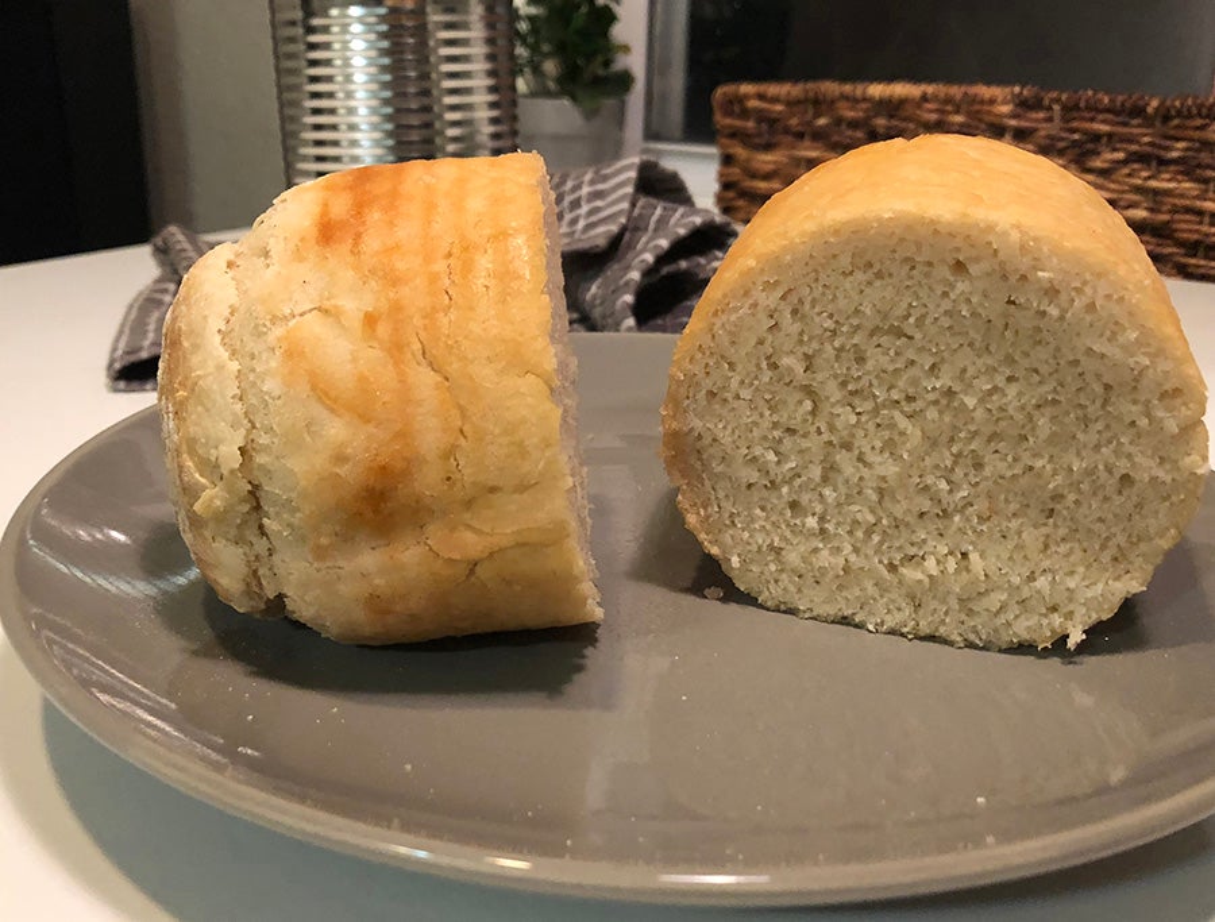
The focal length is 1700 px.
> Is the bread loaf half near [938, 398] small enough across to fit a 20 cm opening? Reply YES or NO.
YES
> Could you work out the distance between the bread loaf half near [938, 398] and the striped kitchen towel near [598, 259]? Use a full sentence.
The bread loaf half near [938, 398] and the striped kitchen towel near [598, 259] sit about 20.9 cm from each other.
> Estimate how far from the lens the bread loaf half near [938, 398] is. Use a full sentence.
The estimated depth of the bread loaf half near [938, 398] from the camera is 29.9 cm.
